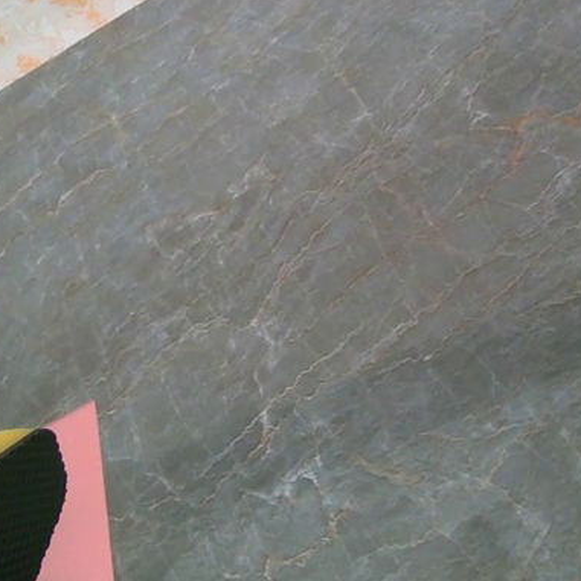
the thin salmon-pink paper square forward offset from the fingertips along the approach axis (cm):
10.1
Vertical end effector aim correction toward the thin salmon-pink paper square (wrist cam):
down
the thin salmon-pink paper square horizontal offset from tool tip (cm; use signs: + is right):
-12.0
